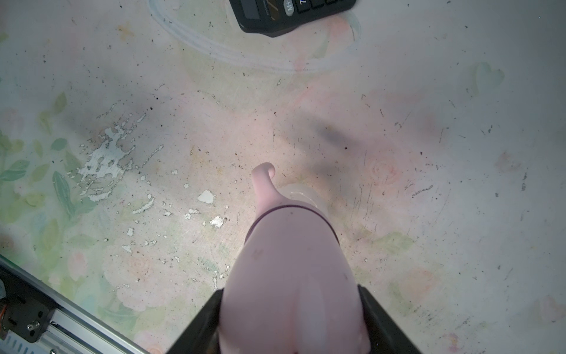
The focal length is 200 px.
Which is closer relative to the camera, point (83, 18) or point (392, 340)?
point (392, 340)

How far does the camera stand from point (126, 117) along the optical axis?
273 millimetres

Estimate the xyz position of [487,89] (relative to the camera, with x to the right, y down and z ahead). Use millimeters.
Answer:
(251, -110, 247)

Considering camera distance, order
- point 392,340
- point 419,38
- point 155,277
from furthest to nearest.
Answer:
point 155,277 → point 419,38 → point 392,340

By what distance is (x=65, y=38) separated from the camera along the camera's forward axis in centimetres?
26.7

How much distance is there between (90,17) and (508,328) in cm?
68.3

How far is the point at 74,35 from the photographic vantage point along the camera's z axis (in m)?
0.27

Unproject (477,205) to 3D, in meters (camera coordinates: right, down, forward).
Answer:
(0.249, 0.027, 0.258)

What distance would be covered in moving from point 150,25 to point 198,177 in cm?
19.4

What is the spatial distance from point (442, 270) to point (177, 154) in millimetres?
389

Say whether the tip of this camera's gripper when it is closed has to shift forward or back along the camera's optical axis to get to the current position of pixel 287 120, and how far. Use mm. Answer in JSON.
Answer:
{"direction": "forward", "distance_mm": 167}

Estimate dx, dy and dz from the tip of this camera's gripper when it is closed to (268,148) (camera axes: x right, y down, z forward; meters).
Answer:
(-0.024, -0.095, 0.171)

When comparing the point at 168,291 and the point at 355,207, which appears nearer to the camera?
the point at 355,207

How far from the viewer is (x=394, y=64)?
0.821 feet

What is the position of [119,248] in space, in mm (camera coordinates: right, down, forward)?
(-244, 89, 291)

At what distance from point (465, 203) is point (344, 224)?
0.16 m

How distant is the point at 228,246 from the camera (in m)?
0.28

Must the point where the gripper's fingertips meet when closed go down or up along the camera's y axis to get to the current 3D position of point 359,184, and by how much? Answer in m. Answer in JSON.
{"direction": "up", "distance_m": 0.050}

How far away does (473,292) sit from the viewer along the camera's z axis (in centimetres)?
26.8

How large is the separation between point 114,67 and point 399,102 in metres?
0.38

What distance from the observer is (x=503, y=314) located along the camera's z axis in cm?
26.8

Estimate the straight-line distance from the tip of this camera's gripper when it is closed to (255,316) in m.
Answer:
0.03

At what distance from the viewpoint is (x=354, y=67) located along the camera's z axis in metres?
0.25

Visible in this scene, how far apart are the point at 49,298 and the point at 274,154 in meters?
0.40

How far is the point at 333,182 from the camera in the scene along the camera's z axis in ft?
0.87

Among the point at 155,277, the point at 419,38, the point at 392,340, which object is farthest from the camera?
the point at 155,277

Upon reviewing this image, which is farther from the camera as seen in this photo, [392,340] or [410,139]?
[410,139]
